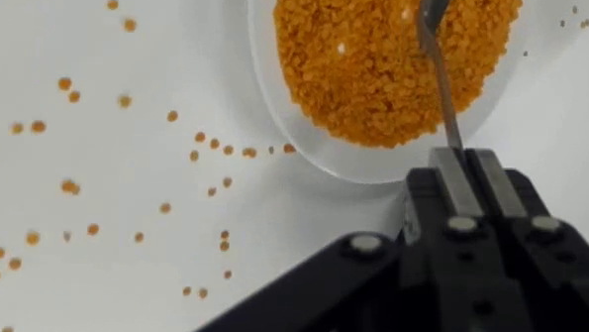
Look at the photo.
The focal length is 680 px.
The image puts the white plate near (341, 151) at a depth of thirty-two centimetres.
In camera coordinates, the point at (587, 260) has a depth of twelve centimetres.
The point at (253, 107) appears at a camera distance of thirty centimetres.
